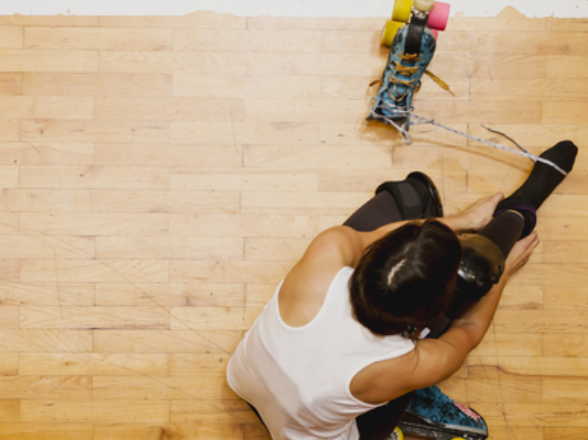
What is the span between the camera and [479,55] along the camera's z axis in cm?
250

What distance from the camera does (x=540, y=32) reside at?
8.34ft

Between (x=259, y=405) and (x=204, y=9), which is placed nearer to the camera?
(x=259, y=405)

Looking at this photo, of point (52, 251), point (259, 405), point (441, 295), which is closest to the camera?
point (441, 295)

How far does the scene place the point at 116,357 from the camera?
215 cm

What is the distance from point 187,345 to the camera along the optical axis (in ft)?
7.19

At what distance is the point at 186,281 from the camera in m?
2.22

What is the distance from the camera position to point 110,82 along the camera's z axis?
2265mm

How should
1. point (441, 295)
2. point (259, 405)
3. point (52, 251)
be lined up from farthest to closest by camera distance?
point (52, 251) > point (259, 405) > point (441, 295)

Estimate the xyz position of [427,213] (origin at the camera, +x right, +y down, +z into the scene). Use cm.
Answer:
(49, -2, 221)

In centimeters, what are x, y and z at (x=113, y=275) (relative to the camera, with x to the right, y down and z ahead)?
(-73, 22, 218)

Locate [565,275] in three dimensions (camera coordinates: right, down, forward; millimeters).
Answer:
(1088, 236, 2447)

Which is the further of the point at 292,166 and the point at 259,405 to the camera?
the point at 292,166

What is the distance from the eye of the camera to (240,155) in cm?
231

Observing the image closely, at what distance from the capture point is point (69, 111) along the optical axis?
7.32 feet

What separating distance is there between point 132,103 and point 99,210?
46 centimetres

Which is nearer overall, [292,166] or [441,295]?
[441,295]

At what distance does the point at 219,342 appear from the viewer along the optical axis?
221 cm

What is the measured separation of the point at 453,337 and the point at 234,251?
88cm

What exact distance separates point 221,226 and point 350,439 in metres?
0.95

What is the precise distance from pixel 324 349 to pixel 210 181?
103cm

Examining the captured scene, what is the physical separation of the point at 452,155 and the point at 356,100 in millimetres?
452

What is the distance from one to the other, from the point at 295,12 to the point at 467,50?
2.37 ft
